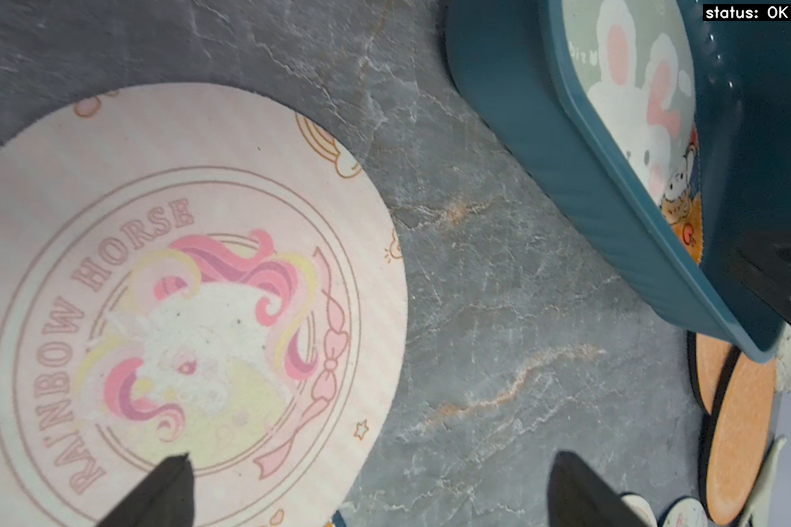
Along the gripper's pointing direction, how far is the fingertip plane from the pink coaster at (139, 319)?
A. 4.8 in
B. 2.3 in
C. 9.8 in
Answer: B
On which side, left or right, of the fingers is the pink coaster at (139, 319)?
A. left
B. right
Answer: A
